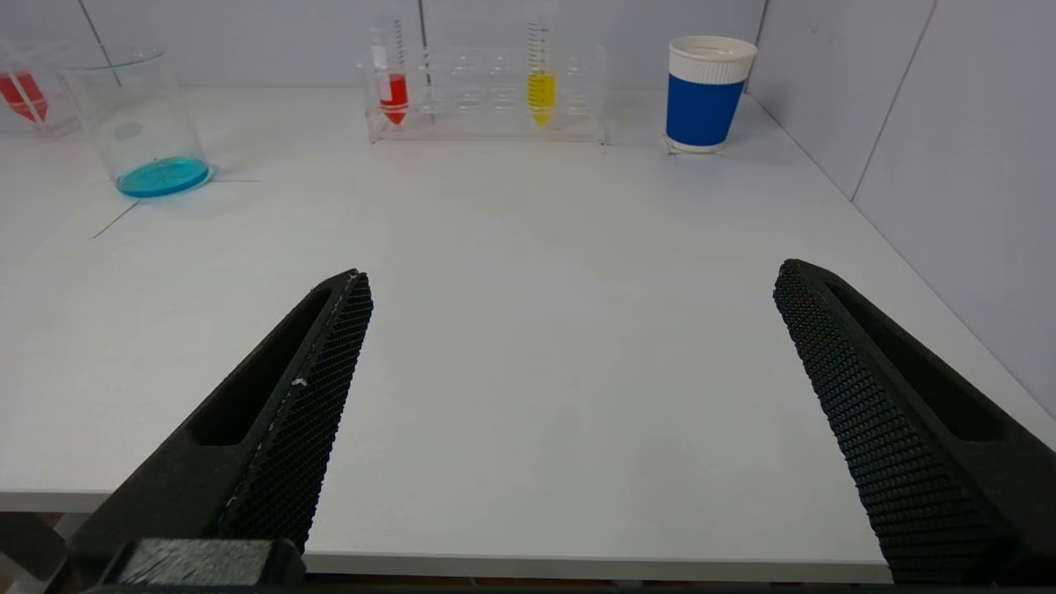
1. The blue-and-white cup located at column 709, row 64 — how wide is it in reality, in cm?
6.4
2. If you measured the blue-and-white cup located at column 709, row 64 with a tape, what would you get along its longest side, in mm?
109
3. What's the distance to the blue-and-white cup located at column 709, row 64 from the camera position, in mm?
461
